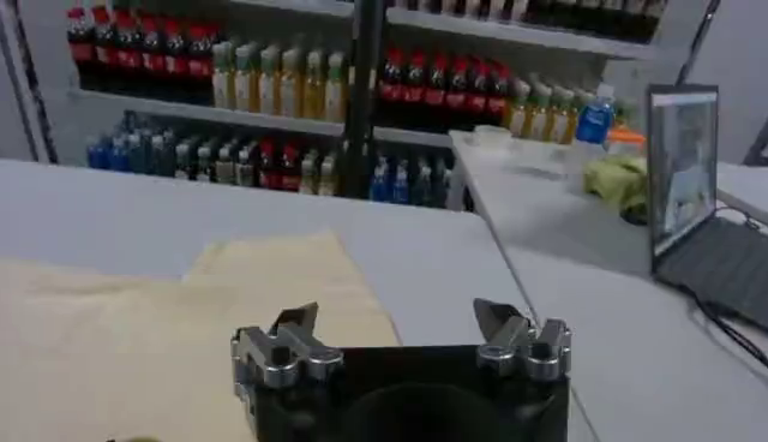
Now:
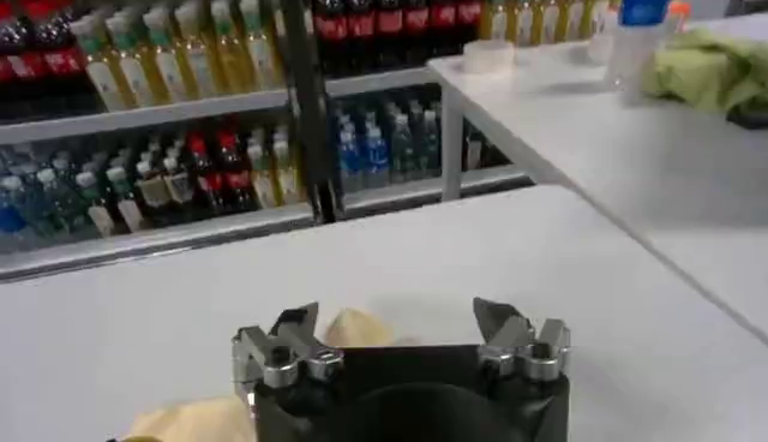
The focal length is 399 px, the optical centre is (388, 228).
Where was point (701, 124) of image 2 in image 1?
[601, 213]
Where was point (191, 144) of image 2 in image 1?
[262, 146]
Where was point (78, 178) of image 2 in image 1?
[177, 147]
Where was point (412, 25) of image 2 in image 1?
[449, 103]
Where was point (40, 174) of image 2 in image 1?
[153, 138]
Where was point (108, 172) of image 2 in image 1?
[199, 149]
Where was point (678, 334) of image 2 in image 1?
[483, 282]
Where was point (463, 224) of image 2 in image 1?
[408, 217]
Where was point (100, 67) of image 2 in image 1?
[221, 77]
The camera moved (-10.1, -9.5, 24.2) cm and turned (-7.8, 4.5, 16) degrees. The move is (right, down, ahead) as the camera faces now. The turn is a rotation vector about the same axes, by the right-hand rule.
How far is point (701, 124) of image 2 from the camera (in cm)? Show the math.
In image 1: (601, 213)
Lens distortion: small
Corrected for the turn = (601, 213) rotated by (7.8, -4.5, -16) degrees = (548, 107)
Parallax in x = 548 - 701 = -153 px
Pixels from centre = 548 - 388 = 160 px
Depth = (focal length · move right - pixels from centre · move ahead) / parallax = (399 · (-10.1) - 160 · 24.2) / (-153) = (-4029.9 - 3872) / (-153) = -7901.9 / (-153) = 51.6 cm
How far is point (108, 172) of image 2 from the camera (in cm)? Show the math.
In image 1: (199, 149)
Lens distortion: small
Corrected for the turn = (199, 149) rotated by (7.8, -4.5, -16) degrees = (130, 151)
Parallax in x = 130 - 108 = 22 px
Pixels from centre = 130 - 388 = -258 px
Depth = (focal length · move right - pixels from centre · move ahead) / parallax = (399 · (-10.1) - (-258) · 24.2) / 22 = (-4029.9 - (-6243.6)) / 22 = 2213.7 / 22 = 100.6 cm
